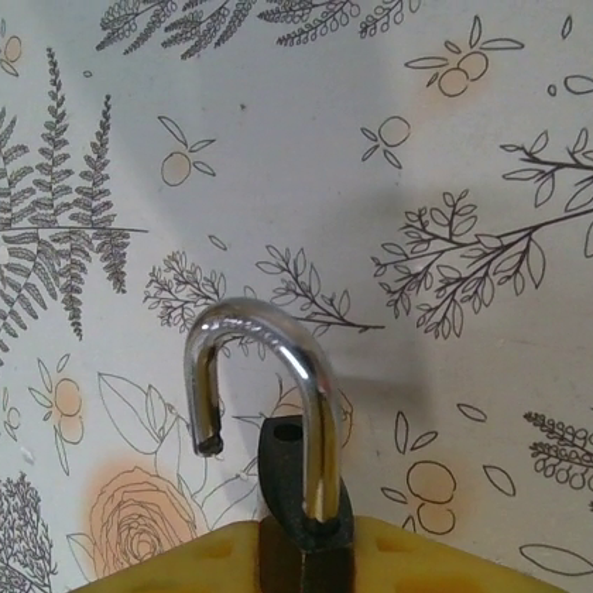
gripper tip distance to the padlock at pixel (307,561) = 0.016m
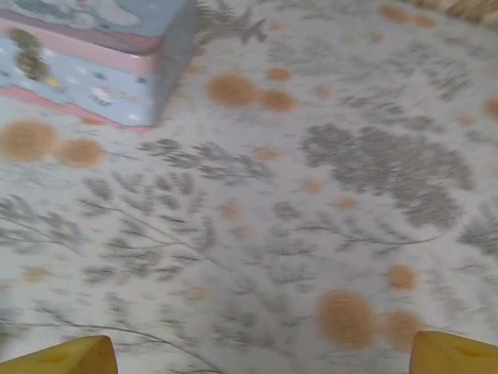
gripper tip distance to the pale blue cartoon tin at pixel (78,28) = 0.262m
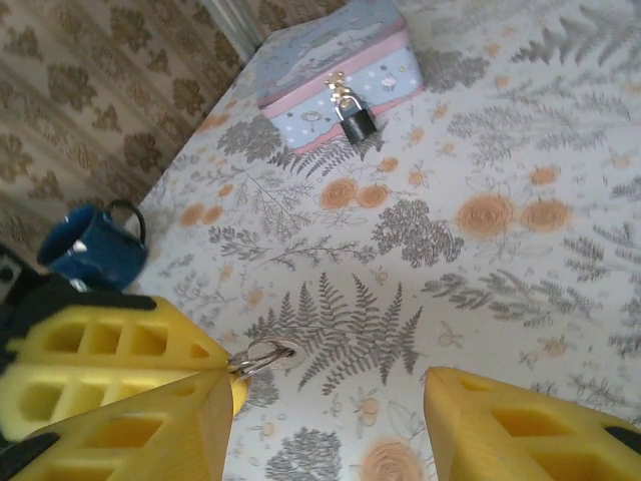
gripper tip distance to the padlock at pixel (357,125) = 0.361m
